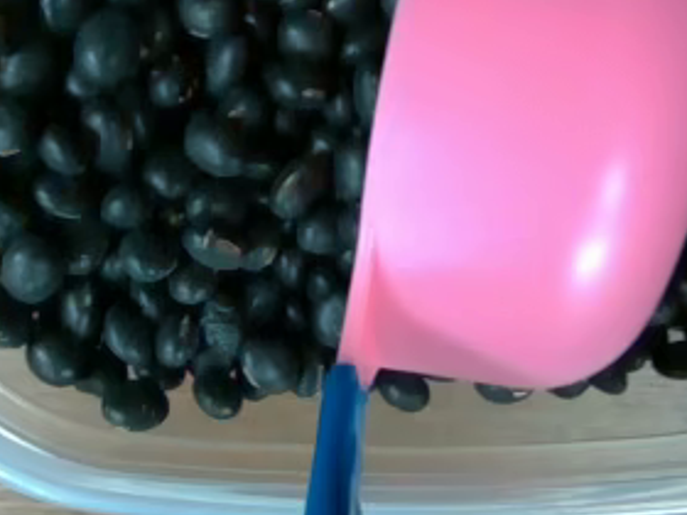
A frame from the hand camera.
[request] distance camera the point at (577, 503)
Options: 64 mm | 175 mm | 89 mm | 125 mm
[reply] 125 mm
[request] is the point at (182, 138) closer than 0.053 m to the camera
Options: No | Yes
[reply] No
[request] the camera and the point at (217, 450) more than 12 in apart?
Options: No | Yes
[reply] No
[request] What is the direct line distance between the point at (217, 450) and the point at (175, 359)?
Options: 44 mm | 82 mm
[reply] 82 mm
